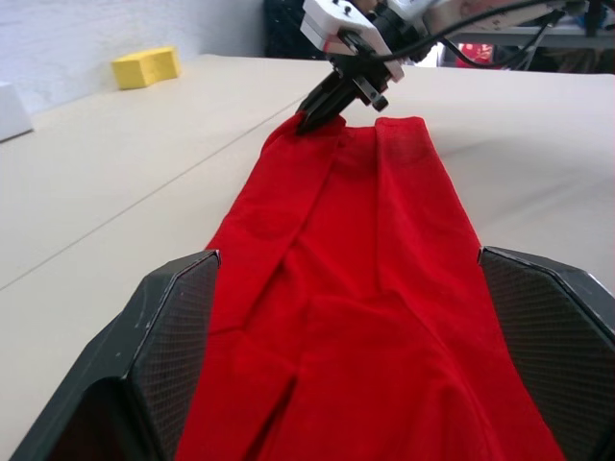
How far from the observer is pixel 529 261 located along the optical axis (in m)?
0.079

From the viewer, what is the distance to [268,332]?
0.201m

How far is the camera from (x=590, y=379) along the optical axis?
63 mm

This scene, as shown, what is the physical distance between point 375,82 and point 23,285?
0.324m

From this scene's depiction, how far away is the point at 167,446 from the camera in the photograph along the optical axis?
0.211 ft

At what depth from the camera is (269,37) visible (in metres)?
0.913

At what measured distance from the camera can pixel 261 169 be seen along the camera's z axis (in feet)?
1.142

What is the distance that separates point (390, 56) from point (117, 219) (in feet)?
0.889

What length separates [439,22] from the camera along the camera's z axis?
0.320 meters

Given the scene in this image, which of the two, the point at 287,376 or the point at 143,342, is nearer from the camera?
the point at 143,342

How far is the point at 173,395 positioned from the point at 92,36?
73.9cm

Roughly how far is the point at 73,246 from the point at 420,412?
0.278 metres

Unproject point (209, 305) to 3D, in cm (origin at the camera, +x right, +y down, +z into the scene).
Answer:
(-2.4, 1.9, 9.2)

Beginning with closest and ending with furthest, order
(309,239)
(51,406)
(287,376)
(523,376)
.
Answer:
(51,406) → (523,376) → (287,376) → (309,239)

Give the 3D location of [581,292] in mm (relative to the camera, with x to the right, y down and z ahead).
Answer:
(49, 11, 67)

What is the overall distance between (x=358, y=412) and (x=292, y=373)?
35mm

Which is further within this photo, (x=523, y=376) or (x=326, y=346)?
(x=326, y=346)

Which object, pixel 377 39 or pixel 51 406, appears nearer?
pixel 51 406

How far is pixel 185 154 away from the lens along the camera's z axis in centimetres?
42.8

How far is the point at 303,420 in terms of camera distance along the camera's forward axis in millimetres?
160

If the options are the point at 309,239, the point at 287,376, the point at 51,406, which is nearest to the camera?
the point at 51,406

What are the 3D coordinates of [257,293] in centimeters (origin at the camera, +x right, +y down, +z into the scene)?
(-3.0, 3.7, 22.2)

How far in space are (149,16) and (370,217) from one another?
2.162ft
